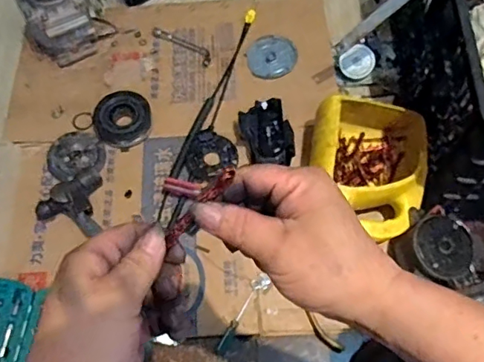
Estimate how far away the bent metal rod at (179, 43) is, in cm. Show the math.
Edges: (154, 27), (211, 62)
Real size ≈ 13.4 cm
Size in the image = √((211 - 154)² + (62 - 27)²) = 67 px
Focal length ≈ 520 px
Depth = focal length · real size / size in the image = 520 · 13.4 / 67 = 104.0 cm
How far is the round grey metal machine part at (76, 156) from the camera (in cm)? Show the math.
Edges: (46, 156), (106, 156)
Real size ≈ 10.8 cm
Size in the image = 106 - 46 = 60 px
Depth = focal length · real size / size in the image = 520 · 10.8 / 60 = 93.6 cm
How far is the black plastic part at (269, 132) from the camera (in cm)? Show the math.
Edges: (271, 97), (271, 164)
Real size ≈ 11.4 cm
Size in the image = 164 - 97 = 67 px
Depth = focal length · real size / size in the image = 520 · 11.4 / 67 = 88.5 cm
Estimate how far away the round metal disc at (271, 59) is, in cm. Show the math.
Edges: (245, 57), (298, 57)
Real size ≈ 10.3 cm
Size in the image = 298 - 245 = 53 px
Depth = focal length · real size / size in the image = 520 · 10.3 / 53 = 101.1 cm
